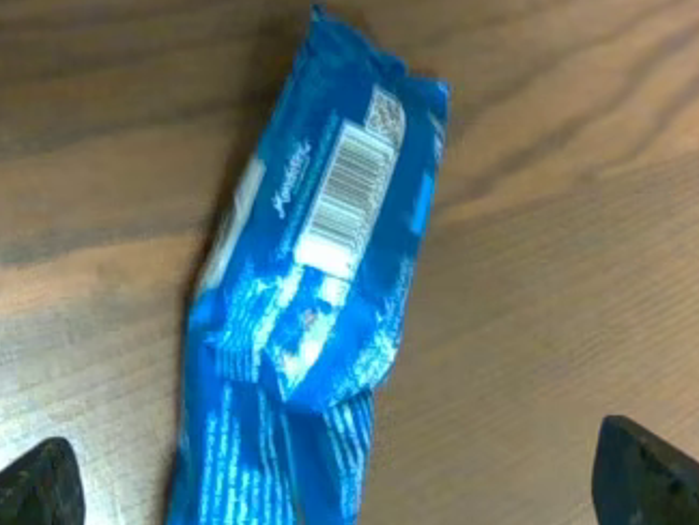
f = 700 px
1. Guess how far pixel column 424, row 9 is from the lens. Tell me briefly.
Its depth is about 0.220 m.
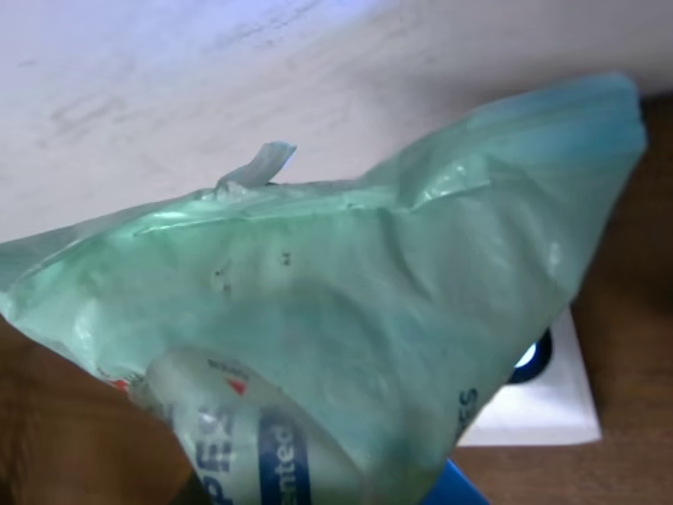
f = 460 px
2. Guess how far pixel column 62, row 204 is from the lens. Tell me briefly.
Its depth is about 0.316 m.
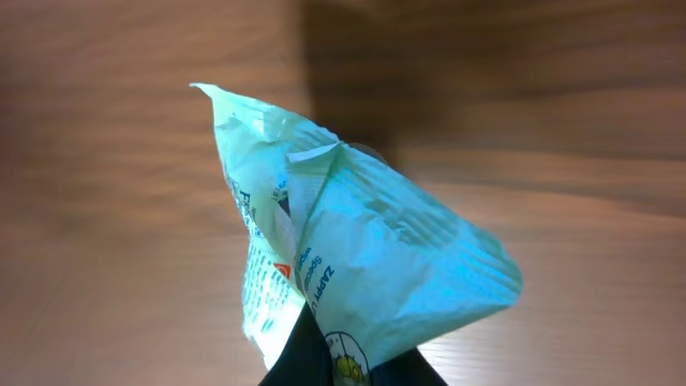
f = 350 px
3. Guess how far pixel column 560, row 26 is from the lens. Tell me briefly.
Its depth is about 0.124 m.
